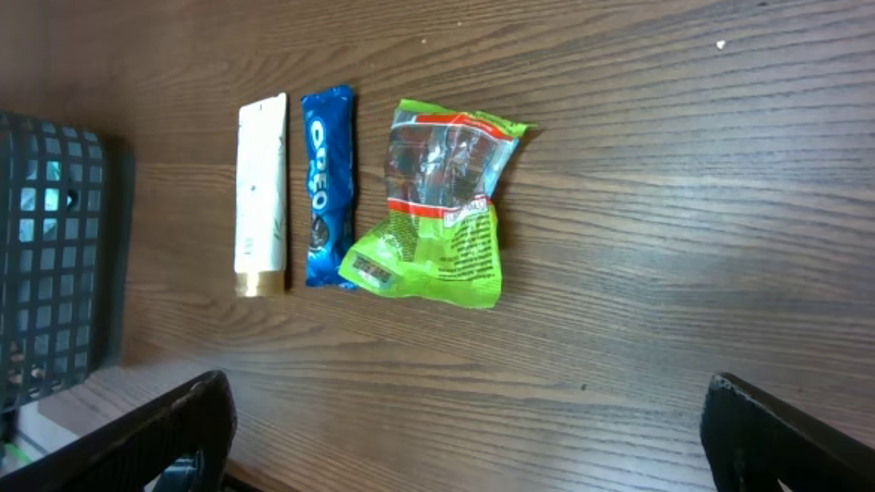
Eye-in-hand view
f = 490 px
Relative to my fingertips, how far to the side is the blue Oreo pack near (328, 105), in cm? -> left by 13.3 cm
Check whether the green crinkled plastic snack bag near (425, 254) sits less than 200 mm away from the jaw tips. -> nope
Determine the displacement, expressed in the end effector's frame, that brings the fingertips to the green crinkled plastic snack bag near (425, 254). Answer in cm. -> left by 3.3 cm; down by 11.3 cm; forward by 26.7 cm
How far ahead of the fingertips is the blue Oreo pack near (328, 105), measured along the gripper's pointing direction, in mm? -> 393 mm
